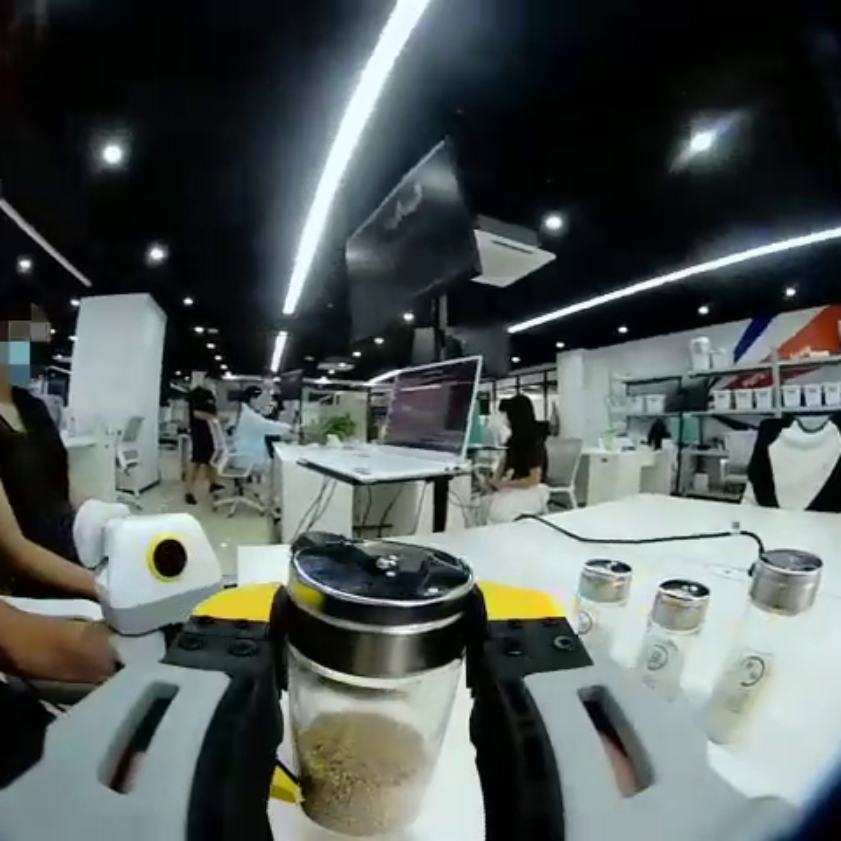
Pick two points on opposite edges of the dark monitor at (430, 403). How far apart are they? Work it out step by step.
Real size: about 21.3 cm
Endpoints: (422, 447), (438, 363)
Size in the image = sqrt((438 - 422)^2 + (447 - 363)^2) = 86 px
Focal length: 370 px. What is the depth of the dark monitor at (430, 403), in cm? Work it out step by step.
Distance = focal length * real size / size in the image = 370 * 21.3 / 86 = 91.6 cm
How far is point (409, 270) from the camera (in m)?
0.828
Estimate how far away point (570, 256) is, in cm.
334.6
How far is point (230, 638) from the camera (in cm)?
6.8
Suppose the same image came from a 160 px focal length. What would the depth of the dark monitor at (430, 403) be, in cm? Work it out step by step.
Distance = focal length * real size / size in the image = 160 * 21.3 / 86 = 39.6 cm
